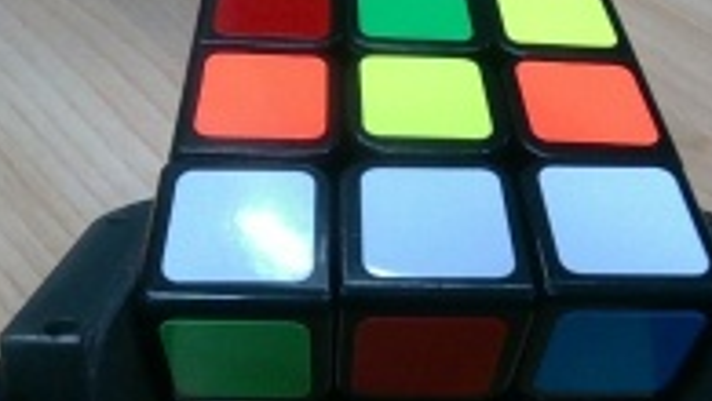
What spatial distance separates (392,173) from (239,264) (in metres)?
0.017

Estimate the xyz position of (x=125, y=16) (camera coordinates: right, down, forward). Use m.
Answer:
(-0.067, -0.054, 0.231)

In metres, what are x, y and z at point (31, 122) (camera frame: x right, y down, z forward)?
(-0.082, -0.020, 0.197)

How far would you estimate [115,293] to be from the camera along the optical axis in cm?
7.1

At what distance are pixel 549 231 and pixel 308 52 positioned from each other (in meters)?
0.031

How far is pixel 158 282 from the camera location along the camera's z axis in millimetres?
68

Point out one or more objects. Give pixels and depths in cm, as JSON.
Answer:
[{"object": "scrambled colour cube", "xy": [414, 114], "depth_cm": 7.8}]

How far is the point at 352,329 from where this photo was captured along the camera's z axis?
0.070m

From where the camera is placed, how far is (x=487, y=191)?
7.3cm

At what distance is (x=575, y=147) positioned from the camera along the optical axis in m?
0.078

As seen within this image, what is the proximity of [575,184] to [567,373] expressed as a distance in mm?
19

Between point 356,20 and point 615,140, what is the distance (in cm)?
3.0

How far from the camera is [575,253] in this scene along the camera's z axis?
0.232ft

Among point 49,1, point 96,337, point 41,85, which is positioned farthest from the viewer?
point 49,1

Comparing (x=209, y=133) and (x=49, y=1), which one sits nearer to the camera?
(x=209, y=133)

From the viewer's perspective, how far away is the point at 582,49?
8.7 centimetres

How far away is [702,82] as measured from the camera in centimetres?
23.3

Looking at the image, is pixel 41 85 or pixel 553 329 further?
pixel 41 85
